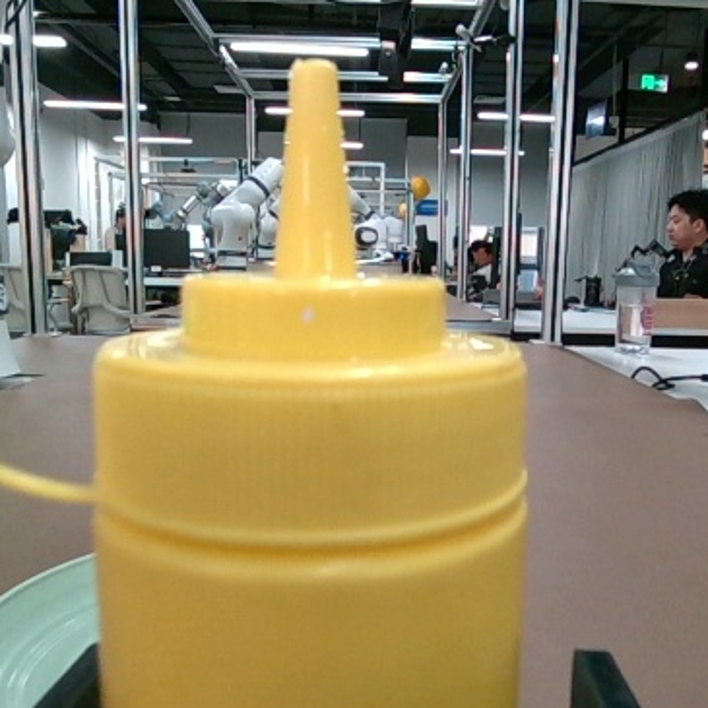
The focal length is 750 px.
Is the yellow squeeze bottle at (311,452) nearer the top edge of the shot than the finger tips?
yes

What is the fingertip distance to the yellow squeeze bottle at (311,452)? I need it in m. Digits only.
0.095

